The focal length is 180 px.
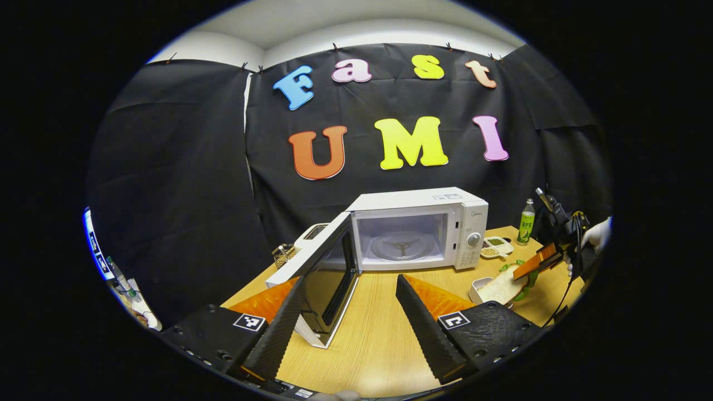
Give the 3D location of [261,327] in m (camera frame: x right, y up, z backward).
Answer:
(-0.046, -0.070, -0.059)

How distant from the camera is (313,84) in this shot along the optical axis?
2.453 ft

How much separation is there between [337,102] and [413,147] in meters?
0.464

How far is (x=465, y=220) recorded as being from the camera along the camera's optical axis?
0.386 meters

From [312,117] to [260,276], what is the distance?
0.842 m

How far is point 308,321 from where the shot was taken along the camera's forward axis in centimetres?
21.3

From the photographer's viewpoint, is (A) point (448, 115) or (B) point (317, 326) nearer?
(B) point (317, 326)

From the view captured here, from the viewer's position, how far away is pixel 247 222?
2.602 ft

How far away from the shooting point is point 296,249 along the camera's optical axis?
0.463 m

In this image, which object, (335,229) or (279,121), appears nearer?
(335,229)

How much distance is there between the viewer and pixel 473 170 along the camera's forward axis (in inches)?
28.40

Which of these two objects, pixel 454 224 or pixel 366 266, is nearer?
pixel 454 224

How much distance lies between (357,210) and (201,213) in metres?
0.700

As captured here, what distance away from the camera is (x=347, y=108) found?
77.4 cm

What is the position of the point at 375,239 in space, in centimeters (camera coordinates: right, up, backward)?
(7.9, -15.2, -64.3)

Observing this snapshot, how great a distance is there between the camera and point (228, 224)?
700 millimetres

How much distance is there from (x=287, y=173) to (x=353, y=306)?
72.7 centimetres
